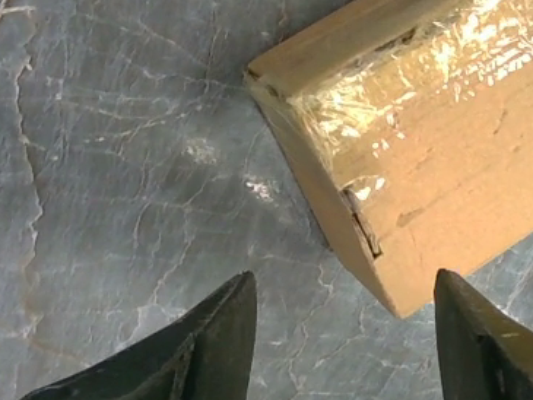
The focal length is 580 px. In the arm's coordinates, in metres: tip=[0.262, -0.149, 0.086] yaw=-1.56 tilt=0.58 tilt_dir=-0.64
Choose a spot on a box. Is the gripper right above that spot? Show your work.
Box: at (478, 92)
Where the gripper would land: (270, 181)
Gap right in the picture ≈ 0.055 m
Gap up in the picture ≈ 0.039 m
Picture right, in the arm's axes = (cos(yaw), sin(yaw)) = (cos(-1.56), sin(-1.56)) = (0.011, -1.000)
Picture up, in the arm's axes = (-sin(yaw), cos(yaw)) = (1.000, 0.011)
Move = gap right × picture right + gap up × picture up = 0.055 × (0.011, -1.000) + 0.039 × (1.000, 0.011) = (0.040, -0.055) m
Target = tip + move = (0.262, -0.149) + (0.040, -0.055) = (0.302, -0.204) m
Distance to move = √(0.040² + (-0.055)²) = 0.068 m
Lined up (within 0.02 m)? 0.068 ≥ 0.02, so no
